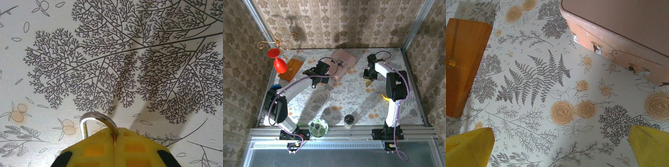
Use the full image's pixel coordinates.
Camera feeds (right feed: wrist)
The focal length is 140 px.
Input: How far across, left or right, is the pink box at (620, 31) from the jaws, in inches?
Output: Right by 2.5 in.
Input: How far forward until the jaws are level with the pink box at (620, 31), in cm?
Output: 8.5 cm.
